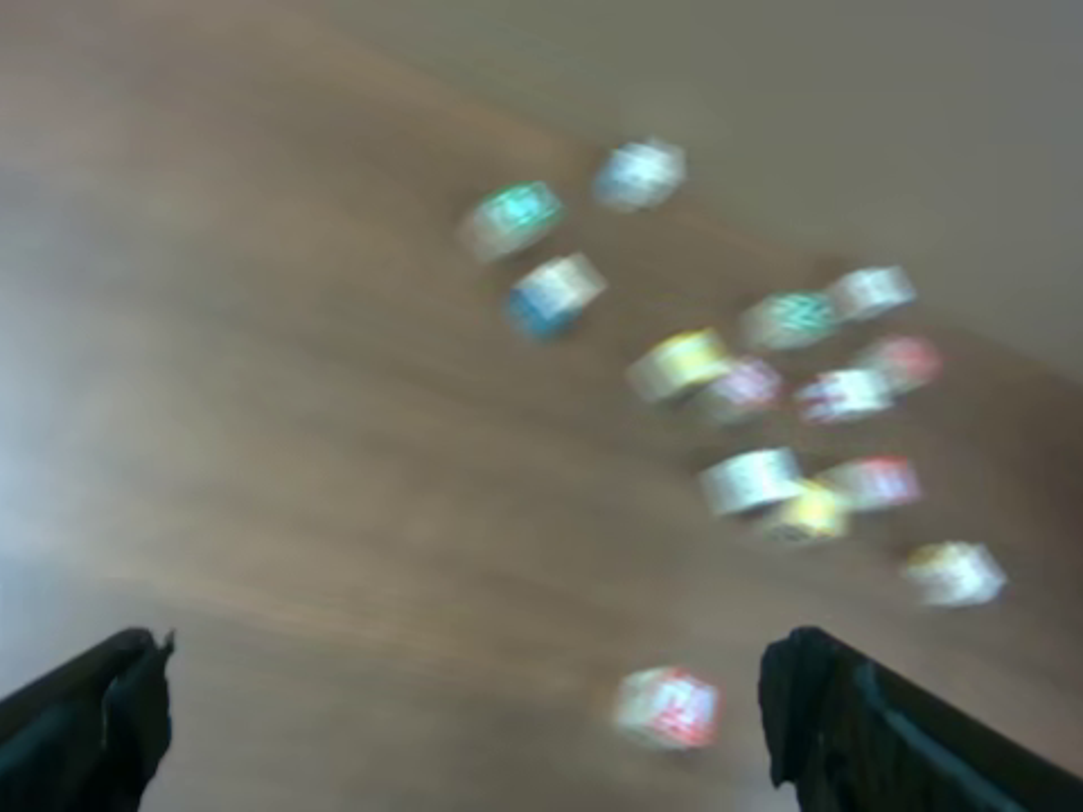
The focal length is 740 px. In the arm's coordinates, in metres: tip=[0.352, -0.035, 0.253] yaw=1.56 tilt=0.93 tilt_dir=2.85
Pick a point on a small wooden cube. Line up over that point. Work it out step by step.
Small wooden cube: at (666, 707)
Spot straight below the gripper: (256, 714)
Offset right in the picture: about 0.210 m
Offset up in the picture: about 0.009 m
Picture right, in the arm's axes = (cos(yaw), sin(yaw)) = (cos(1.56), sin(1.56)) = (0.011, 1.000)
Picture up, in the arm's axes = (-sin(yaw), cos(yaw)) = (-1.000, 0.011)
Move = offset right * picture right + offset up * picture up = 0.210 * (0.011, 1.000) + 0.009 * (-1.000, 0.011) = (-0.007, 0.210) m
New position = tip + move = (0.352, -0.035) + (-0.007, 0.210) = (0.345, 0.175) m
Distance to move = sqrt((-0.007)^2 + 0.210^2) = 0.210 m
Lined up before the move (within 0.02 m)? 0.210 >= 0.02, so no
